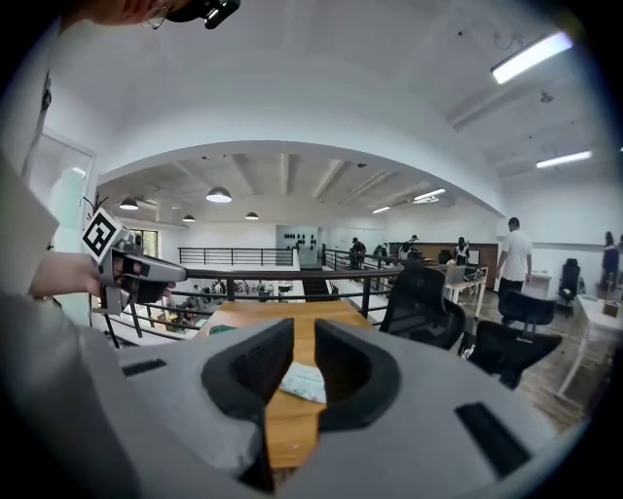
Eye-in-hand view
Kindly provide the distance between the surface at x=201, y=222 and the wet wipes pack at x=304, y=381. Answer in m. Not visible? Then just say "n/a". 7.0 m
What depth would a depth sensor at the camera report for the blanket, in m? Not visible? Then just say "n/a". n/a
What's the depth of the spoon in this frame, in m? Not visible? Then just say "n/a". n/a
